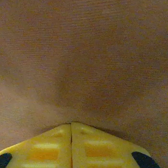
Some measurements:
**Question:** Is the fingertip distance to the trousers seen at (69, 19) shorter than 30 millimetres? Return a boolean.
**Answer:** False

